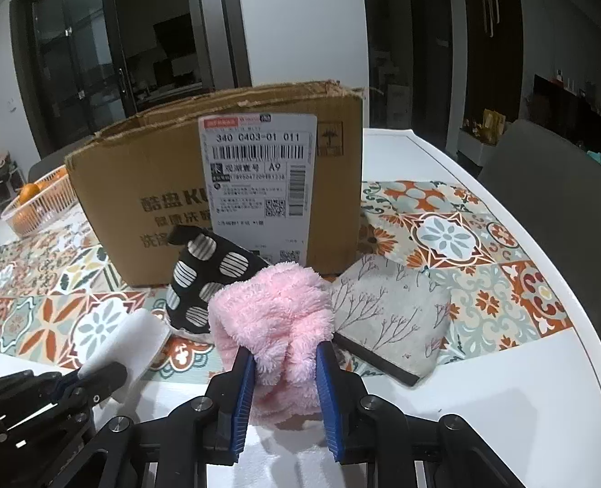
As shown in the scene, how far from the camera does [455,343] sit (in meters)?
0.181

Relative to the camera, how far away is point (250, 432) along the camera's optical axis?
14.2 centimetres

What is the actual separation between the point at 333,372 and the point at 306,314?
0.111 ft

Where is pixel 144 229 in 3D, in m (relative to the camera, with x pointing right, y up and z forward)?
(-0.126, 0.015, 0.202)

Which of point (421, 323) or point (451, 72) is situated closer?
point (421, 323)

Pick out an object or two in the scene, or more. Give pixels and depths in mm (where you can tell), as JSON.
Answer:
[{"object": "pink fluffy ring", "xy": [276, 322]}, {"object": "white table", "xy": [507, 395], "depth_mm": 139}]

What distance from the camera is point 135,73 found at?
2.761 m

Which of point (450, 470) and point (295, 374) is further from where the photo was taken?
point (295, 374)

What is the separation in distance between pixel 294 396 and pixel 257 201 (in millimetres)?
131

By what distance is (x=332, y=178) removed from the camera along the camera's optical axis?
7.28 inches

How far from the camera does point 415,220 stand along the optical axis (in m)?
0.310

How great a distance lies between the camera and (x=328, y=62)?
1.165 metres

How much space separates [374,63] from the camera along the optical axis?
9.761 feet

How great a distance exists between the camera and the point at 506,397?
0.138 meters

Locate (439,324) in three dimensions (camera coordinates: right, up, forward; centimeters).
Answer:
(10.0, -5.4, 17.5)

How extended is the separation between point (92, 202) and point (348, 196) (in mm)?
202

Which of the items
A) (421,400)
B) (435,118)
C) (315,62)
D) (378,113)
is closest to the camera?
(421,400)

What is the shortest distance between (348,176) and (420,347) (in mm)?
126
